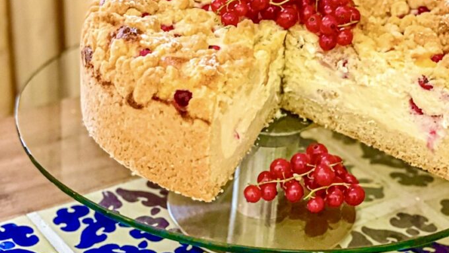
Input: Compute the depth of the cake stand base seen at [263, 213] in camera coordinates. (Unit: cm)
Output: 61.0 centimeters
